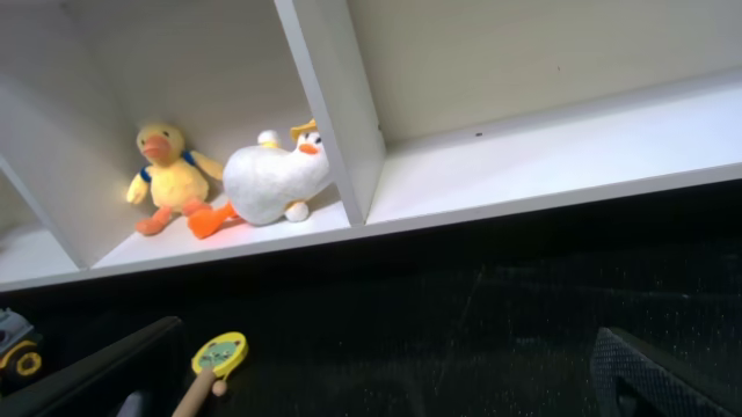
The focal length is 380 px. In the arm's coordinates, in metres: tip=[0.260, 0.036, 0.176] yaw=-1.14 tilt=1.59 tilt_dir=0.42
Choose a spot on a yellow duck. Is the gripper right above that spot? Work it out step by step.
Yellow duck: pixel (168, 174)
Where the gripper would land: below the picture
Gap right in the picture ≈ -0.260 m
Gap up in the picture ≈ 0.342 m
Picture right, in the arm's axes = (cos(yaw), sin(yaw)) = (cos(-1.14), sin(-1.14)) = (0.418, -0.909)
Picture up, in the arm's axes = (-sin(yaw), cos(yaw)) = (0.909, 0.418)
Move = gap right × picture right + gap up × picture up = -0.260 × (0.418, -0.909) + 0.342 × (0.909, 0.418) = (0.202, 0.379) m
Goal = tip + move = (0.260, 0.036) + (0.202, 0.379) = (0.462, 0.415) m
Length of the move = √(0.202² + 0.379²) = 0.429 m
Lined up (within 0.02 m)? 0.429 ≥ 0.02, so no
